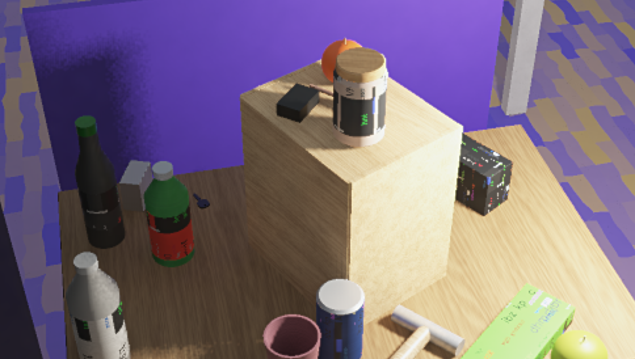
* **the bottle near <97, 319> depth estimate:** 4.4 ft
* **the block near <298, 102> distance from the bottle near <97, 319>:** 1.3 ft
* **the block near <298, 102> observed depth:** 4.6 ft
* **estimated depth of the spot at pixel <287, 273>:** 5.1 ft
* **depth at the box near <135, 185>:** 5.4 ft
